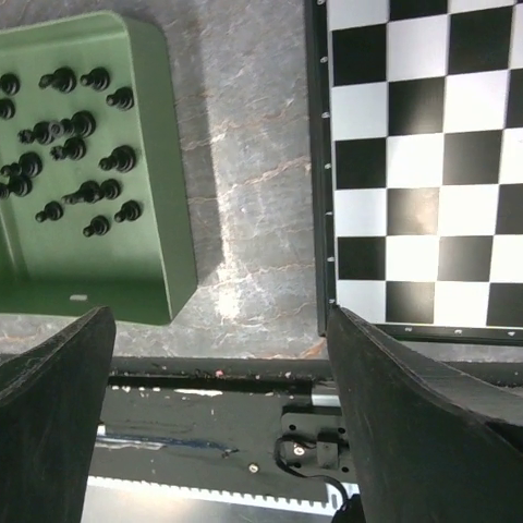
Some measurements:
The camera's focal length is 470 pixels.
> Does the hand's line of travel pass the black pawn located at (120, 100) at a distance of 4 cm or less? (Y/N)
N
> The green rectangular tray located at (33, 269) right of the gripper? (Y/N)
N
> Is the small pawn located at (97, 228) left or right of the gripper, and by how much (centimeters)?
10.0 cm left
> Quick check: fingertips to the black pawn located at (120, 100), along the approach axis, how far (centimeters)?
21.8 cm
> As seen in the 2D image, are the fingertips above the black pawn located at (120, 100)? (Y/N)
N
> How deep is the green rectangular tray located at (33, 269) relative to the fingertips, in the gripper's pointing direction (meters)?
0.182 m
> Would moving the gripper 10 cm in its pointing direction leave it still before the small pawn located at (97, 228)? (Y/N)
Y
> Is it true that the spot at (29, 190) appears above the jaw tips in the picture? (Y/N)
Y
